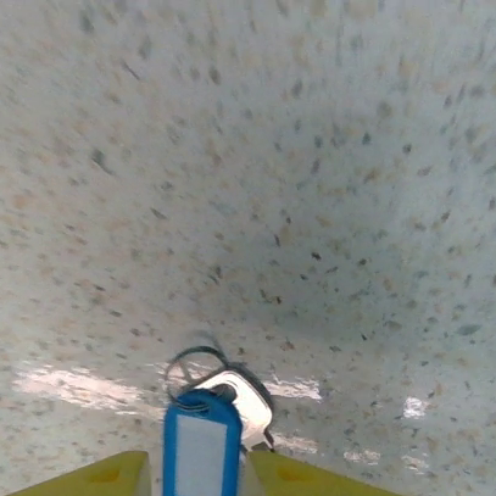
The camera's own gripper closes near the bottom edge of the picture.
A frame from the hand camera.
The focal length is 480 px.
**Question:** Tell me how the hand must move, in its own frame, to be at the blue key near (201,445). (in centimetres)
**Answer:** right: 0.2 cm, down: 2.5 cm, forward: 3.4 cm

